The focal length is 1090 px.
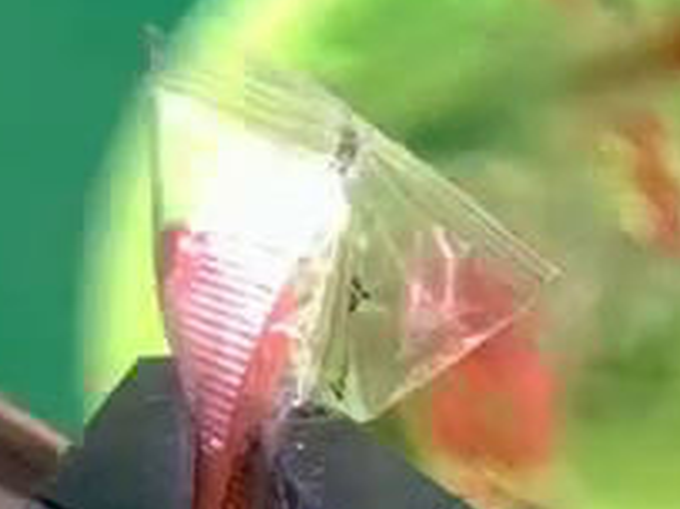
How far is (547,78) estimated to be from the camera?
225 mm

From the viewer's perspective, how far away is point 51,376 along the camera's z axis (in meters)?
0.272

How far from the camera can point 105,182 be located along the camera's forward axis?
0.835ft

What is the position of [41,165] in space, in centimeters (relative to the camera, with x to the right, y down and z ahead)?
(-7.1, -2.1, 25.3)

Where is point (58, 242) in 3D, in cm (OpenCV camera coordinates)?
(-6.9, -0.3, 26.0)

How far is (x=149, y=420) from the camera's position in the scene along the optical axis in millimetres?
88

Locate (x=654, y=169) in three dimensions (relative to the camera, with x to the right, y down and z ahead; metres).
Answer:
(0.060, -0.017, 0.228)

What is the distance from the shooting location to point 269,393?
3.78 inches

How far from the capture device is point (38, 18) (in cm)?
24.2

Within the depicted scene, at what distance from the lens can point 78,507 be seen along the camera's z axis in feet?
0.235

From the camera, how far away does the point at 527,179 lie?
229 millimetres

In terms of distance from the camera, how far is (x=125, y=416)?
8.9cm
